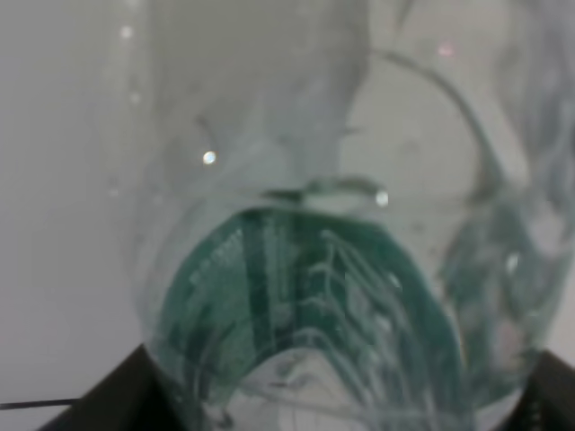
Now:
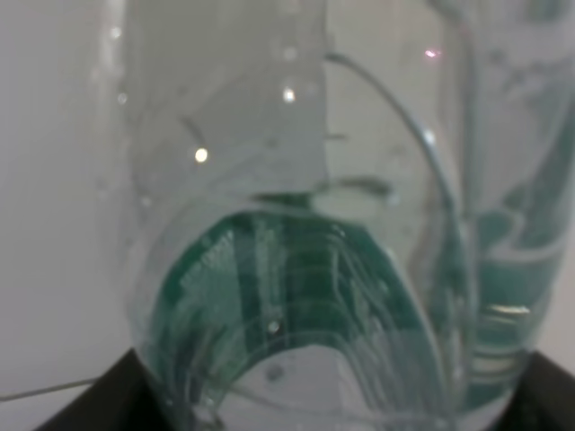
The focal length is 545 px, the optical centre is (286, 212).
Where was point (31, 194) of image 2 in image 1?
out of view
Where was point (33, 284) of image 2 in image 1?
out of view
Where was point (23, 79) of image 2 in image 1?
out of view
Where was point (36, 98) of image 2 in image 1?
out of view
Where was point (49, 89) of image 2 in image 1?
out of view
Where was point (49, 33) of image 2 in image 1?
out of view
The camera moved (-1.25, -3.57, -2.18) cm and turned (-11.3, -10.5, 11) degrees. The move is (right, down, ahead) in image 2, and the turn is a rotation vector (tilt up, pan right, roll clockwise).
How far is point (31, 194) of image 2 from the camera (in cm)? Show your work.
Match in image 1: out of view, so can't triangulate
Estimated depth ≈ 20.5 cm
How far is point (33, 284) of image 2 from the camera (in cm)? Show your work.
Match in image 1: out of view, so can't triangulate
Estimated depth ≈ 21.2 cm
